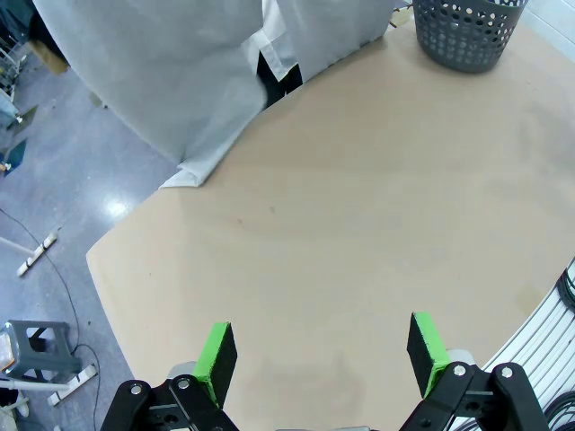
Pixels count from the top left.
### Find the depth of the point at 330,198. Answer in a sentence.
Relative to the camera, the point at 330,198 sits at a depth of 0.520 m.

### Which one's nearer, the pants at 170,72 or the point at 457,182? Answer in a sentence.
Of the two, the pants at 170,72 and the point at 457,182, the one nearest the camera is the pants at 170,72.

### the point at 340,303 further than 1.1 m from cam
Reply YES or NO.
NO

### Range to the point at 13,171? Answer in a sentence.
The image puts the point at 13,171 at a depth of 2.205 m.

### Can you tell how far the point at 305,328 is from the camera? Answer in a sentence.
The image puts the point at 305,328 at a depth of 0.458 m.

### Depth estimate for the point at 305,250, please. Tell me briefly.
The depth of the point at 305,250 is 0.500 m.

